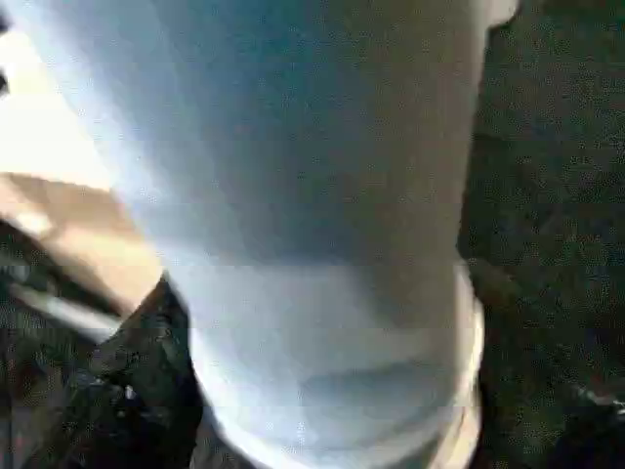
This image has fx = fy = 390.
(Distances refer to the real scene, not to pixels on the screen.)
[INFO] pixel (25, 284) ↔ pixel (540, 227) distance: 305 mm.
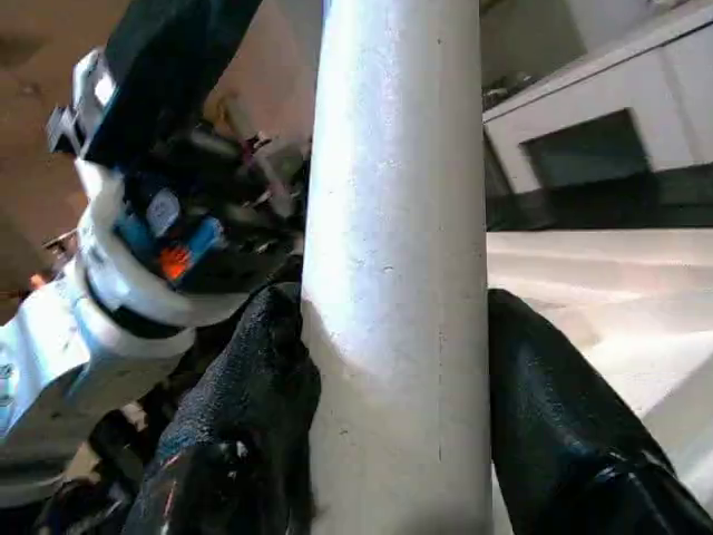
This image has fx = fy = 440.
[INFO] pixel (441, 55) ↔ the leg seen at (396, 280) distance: 54 mm.
